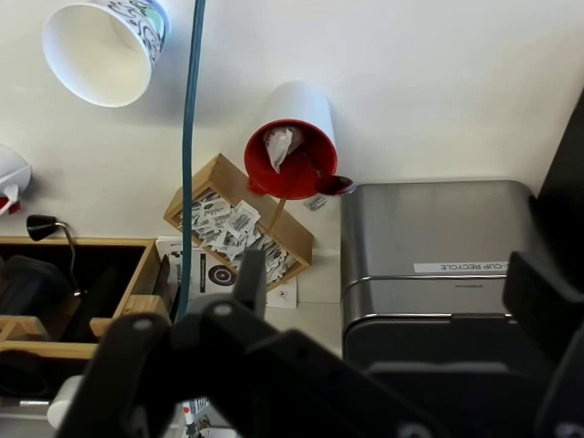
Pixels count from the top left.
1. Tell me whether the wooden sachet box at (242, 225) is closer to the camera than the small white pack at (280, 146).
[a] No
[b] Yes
[a] No
